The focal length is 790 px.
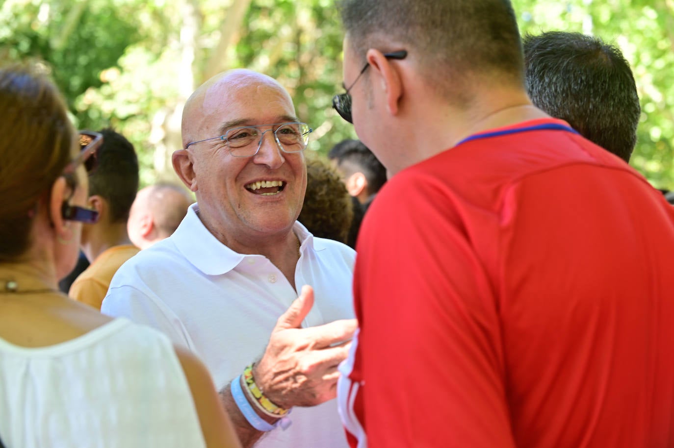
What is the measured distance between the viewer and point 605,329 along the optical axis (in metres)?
1.49

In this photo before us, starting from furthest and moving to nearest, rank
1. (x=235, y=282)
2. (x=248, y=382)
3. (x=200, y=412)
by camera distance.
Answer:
(x=235, y=282)
(x=248, y=382)
(x=200, y=412)

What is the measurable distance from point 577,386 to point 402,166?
60cm

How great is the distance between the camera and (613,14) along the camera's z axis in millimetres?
13703

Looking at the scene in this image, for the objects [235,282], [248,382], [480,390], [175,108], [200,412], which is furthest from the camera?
[175,108]

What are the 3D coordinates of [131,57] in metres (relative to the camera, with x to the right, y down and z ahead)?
(-3.66, -2.98, 14.05)

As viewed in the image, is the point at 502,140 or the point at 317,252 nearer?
the point at 502,140

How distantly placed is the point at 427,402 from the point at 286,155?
187cm

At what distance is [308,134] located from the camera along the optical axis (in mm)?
3348

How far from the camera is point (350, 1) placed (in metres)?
1.79

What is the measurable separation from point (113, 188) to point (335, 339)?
293cm

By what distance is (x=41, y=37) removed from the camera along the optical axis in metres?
20.0

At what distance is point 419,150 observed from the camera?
170 centimetres

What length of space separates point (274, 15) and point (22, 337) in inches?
736

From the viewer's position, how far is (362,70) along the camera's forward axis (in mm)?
1741

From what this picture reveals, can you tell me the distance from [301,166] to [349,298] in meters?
0.57

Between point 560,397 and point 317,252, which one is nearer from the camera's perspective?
point 560,397

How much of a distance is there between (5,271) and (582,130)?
1655 mm

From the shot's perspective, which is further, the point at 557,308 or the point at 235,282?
the point at 235,282

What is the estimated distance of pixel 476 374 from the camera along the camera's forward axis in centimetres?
143

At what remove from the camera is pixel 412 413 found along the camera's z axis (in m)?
1.45

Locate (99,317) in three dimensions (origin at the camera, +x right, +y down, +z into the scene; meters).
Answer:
(-0.52, 0.20, 1.71)

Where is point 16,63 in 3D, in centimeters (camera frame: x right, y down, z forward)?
(-73, -37, 180)
